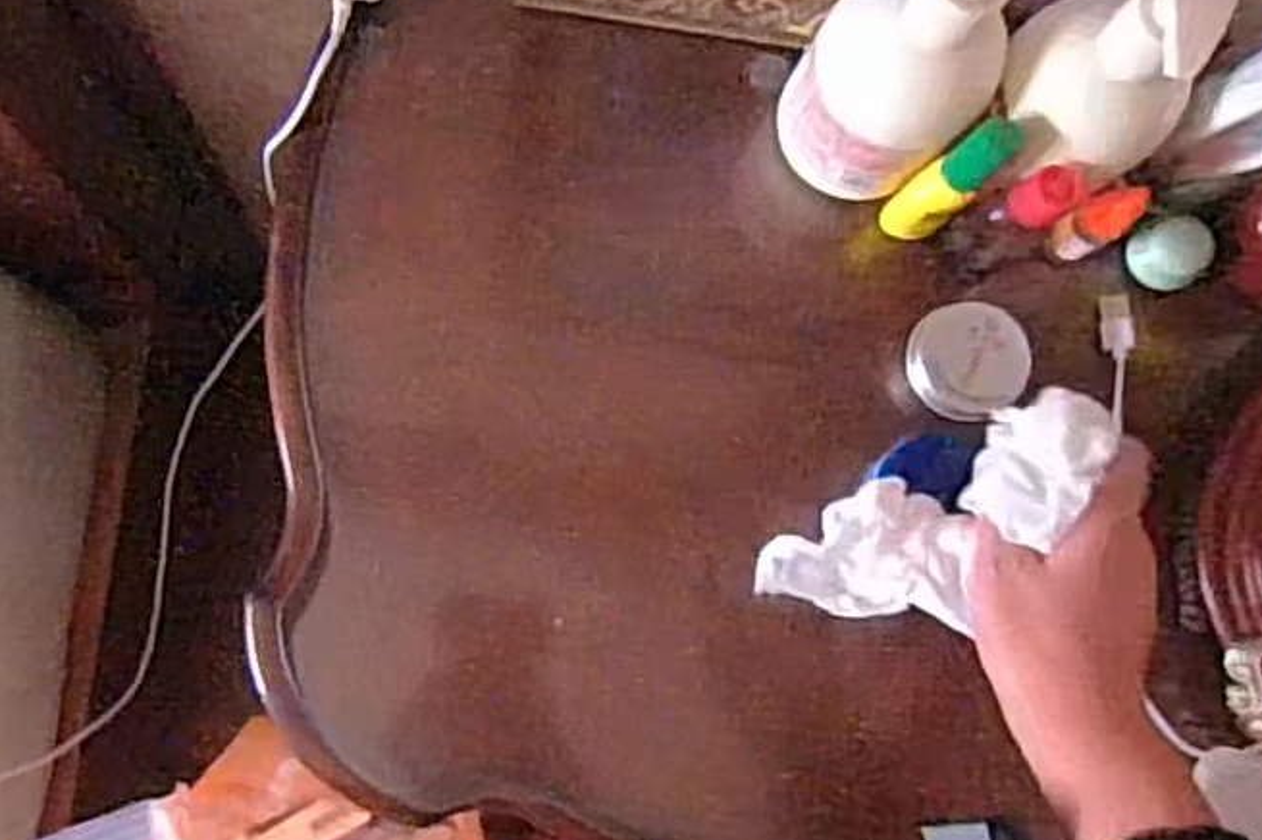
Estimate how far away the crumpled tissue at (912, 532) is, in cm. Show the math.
Edge pixels: (765, 597), (1086, 395)
Real size ≈ 15.4 cm
Size in the image = √((1086 - 765)² + (597 - 395)²) = 379 px
Focal length ≈ 1180 px
Distance = focal length · real size / size in the image = 1180 · 15.4 / 379 = 47.9 cm
